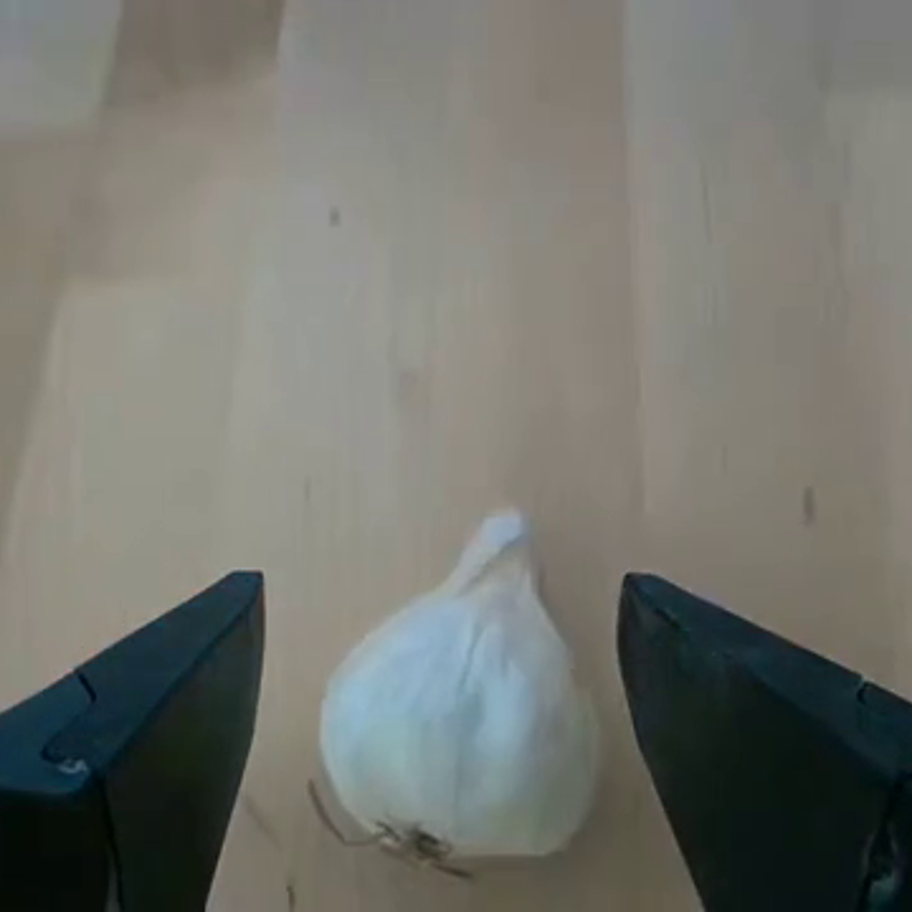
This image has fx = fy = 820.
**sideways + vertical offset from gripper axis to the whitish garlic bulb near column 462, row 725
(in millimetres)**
right by 4 mm, then down by 30 mm

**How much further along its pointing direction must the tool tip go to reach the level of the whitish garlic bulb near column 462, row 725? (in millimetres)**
14 mm

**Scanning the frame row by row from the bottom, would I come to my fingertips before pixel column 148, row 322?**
yes

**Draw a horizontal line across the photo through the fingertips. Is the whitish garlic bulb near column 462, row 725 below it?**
yes

